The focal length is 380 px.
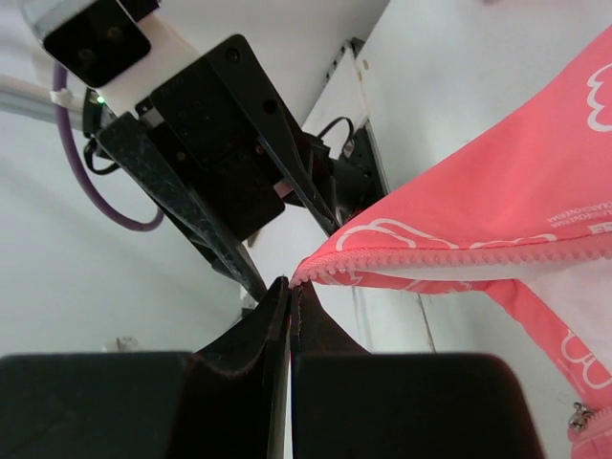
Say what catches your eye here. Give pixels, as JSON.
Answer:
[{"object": "zipper teeth", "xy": [430, 265]}]

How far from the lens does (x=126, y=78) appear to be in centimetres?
19.9

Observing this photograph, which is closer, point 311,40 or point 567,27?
point 567,27

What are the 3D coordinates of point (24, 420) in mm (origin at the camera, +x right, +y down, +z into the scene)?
(-23, 15, 30)

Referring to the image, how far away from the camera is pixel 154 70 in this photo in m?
0.201

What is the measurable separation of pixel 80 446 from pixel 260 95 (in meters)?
0.187

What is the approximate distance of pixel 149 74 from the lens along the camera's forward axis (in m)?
0.201

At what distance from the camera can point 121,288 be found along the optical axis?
3.005 feet

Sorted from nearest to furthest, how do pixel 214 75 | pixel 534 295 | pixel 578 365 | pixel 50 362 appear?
pixel 50 362 → pixel 214 75 → pixel 578 365 → pixel 534 295

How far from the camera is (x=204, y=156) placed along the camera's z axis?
0.214 metres

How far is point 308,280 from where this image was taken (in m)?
0.131

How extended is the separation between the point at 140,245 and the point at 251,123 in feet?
2.706

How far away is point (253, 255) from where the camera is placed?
945 millimetres

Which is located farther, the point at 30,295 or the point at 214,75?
the point at 30,295

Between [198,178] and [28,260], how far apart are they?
0.832 meters

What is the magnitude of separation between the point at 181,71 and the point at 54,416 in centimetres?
19.9

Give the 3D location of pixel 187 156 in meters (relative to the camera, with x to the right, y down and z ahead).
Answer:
(-0.067, -0.043, 0.212)

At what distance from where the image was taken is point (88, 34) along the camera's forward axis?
0.590 feet
